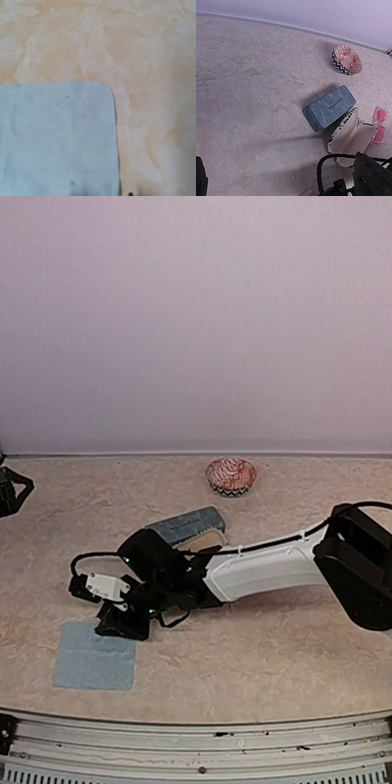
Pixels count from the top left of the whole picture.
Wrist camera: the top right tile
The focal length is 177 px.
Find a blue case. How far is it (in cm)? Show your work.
Location: (329, 107)
Endpoints: (322, 96), (337, 119)
Apparent size = sqrt((337 - 322)^2 + (119 - 96)^2) = 27 px
Actual size: about 6.6 cm
Distance = focal length * actual size / apparent size = 177 * 6.6 / 27 = 43.3 cm
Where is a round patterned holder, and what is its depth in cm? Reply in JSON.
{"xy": [347, 58], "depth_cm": 57.8}
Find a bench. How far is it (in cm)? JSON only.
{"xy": [217, 89], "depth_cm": 36.7}
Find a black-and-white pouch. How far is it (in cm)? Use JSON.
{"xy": [351, 135], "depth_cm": 43.4}
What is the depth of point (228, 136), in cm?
32.3
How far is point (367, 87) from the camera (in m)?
0.580
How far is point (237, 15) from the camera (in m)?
0.531
